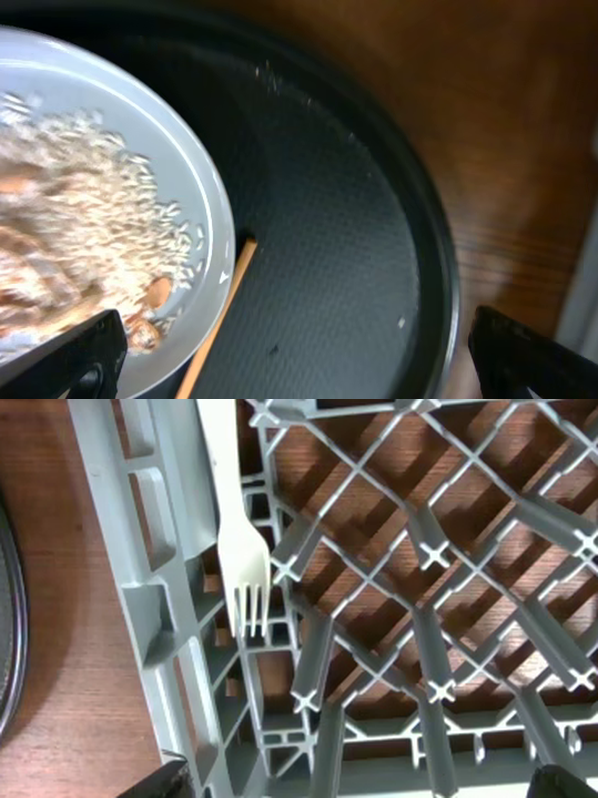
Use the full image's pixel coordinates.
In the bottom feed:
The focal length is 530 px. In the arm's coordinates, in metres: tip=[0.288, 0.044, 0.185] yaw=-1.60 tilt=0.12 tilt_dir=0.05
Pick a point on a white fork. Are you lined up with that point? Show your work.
White fork: pixel (227, 486)
Going straight down, the gripper lands at: (367, 561)
Gap right in the picture ≈ -0.064 m
Gap up in the picture ≈ 0.037 m
Picture right, in the arm's axes = (cos(yaw), sin(yaw)) = (cos(-1.60), sin(-1.60)) = (-0.029, -1.000)
Picture up, in the arm's axes = (-sin(yaw), cos(yaw)) = (1.000, -0.029)
Move = gap right * picture right + gap up * picture up = -0.064 * (-0.029, -1.000) + 0.037 * (1.000, -0.029) = (0.039, 0.063) m
New position = tip + move = (0.288, 0.044) + (0.039, 0.063) = (0.327, 0.107) m
Length of the move = sqrt(0.039^2 + 0.063^2) = 0.074 m
Lined up (within 0.02 m)? 0.074 >= 0.02, so no
